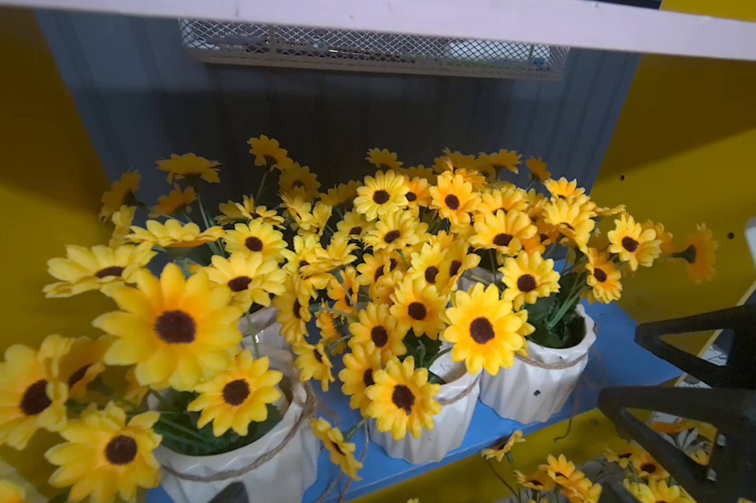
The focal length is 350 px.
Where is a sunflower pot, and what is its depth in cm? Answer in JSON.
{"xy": [524, 394], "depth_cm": 28.0}
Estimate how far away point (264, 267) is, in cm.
17.2
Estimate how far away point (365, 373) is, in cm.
20.0
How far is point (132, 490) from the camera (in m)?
0.130
